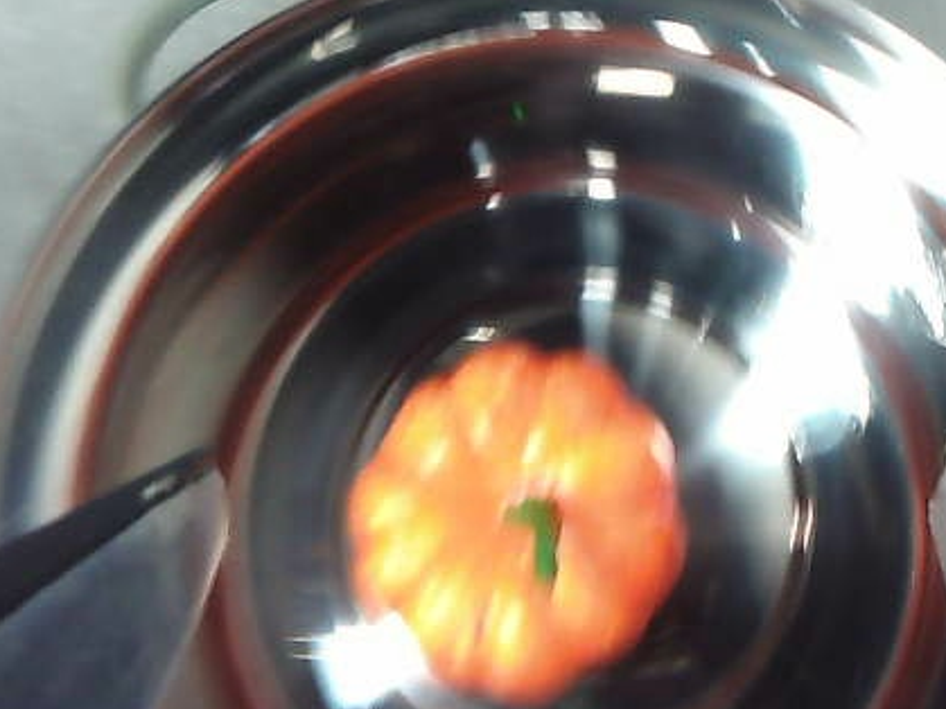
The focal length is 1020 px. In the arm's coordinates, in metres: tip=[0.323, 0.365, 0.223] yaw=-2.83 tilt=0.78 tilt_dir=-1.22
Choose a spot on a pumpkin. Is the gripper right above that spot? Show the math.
Pumpkin: pixel (515, 518)
Where the gripper would land: (595, 571)
Gap right in the picture ≈ -0.018 m
Gap up in the picture ≈ 0.011 m
Picture right, in the arm's axes = (cos(yaw), sin(yaw)) = (cos(-2.83), sin(-2.83)) = (-0.952, -0.307)
Picture up, in the arm's axes = (-sin(yaw), cos(yaw)) = (0.307, -0.952)
Move = gap right × picture right + gap up × picture up = -0.018 × (-0.952, -0.307) + 0.011 × (0.307, -0.952) = (0.021, -0.005) m
Target = tip + move = (0.323, 0.365) + (0.021, -0.005) = (0.344, 0.360) m
Length of the move = √(0.021² + (-0.005)²) = 0.022 m
Lined up (within 0.02 m)? 0.022 ≥ 0.02, so no
